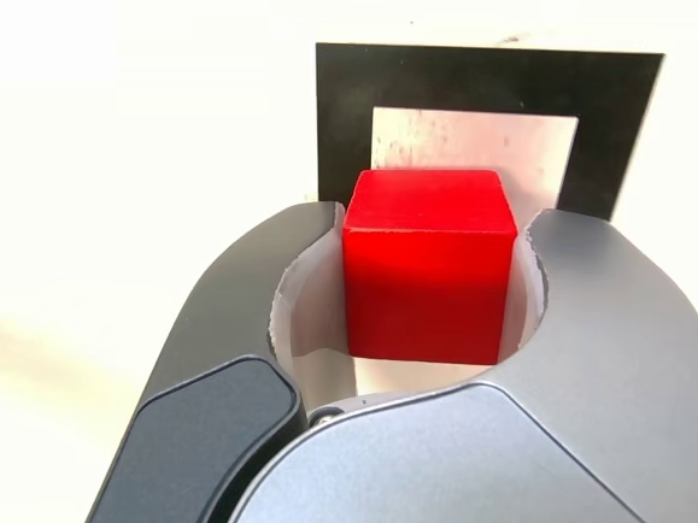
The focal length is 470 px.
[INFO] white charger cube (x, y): White charger cube not found
